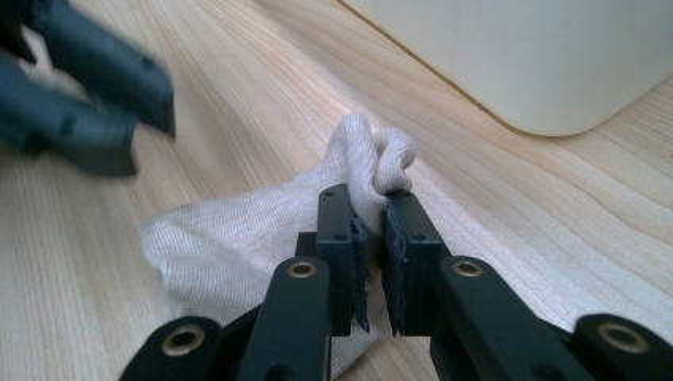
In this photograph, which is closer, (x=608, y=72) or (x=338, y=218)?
(x=338, y=218)

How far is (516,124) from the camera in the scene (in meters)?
0.140

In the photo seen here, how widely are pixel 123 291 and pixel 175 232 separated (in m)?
0.055

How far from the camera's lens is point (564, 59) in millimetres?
106

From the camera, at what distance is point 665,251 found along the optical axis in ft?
0.366

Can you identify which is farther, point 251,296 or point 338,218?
point 251,296

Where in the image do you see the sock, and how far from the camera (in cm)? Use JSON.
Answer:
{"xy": [262, 230], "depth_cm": 10.0}

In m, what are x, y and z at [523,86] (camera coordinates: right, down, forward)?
(0.068, -0.038, 0.125)

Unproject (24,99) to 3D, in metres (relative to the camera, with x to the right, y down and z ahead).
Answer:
(-0.068, -0.020, 0.075)

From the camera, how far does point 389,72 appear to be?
176 mm

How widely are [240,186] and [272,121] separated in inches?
1.52

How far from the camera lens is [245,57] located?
20.2 centimetres

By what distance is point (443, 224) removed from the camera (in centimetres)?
12.8

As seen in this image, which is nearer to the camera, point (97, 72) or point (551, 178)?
point (97, 72)

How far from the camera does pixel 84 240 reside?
0.493 ft

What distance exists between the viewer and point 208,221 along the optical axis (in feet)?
0.339

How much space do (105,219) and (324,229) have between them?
0.427 feet

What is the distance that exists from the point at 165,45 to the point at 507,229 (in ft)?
0.745
